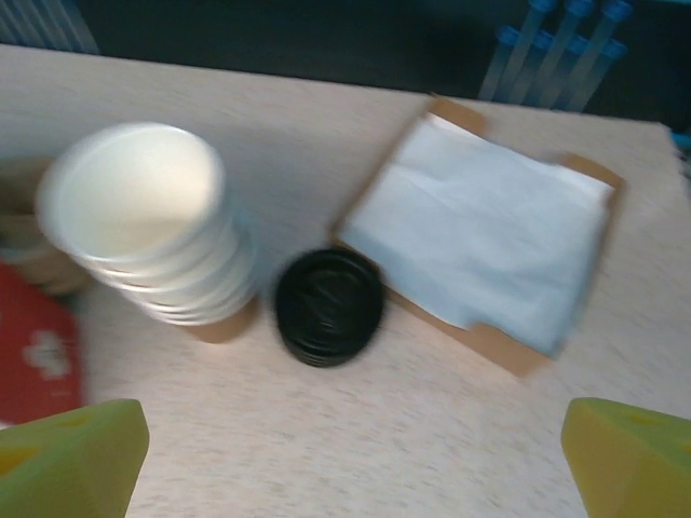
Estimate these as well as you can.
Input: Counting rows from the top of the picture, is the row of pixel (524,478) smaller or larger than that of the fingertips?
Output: The row number is larger for pixel (524,478).
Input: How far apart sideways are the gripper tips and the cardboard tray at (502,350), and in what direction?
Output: 12.2 cm right, approximately.
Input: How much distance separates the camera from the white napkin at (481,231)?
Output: It's 38.7 cm away.
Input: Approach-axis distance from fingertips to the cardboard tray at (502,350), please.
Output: Close to 20.4 cm.
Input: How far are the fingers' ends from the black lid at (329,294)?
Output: Distance is 25.1 cm.
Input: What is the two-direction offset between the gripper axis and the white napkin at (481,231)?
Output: It's 12.0 cm right and 7.3 cm down in the gripper's frame.
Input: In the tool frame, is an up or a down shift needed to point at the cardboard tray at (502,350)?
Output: Move the gripper down.
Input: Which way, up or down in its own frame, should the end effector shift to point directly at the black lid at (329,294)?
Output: In the tool frame, pointing straight at the black lid at (329,294) requires the gripper to move down.
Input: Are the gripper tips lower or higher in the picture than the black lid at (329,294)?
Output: In the picture, the gripper tips appear lower than the black lid at (329,294).
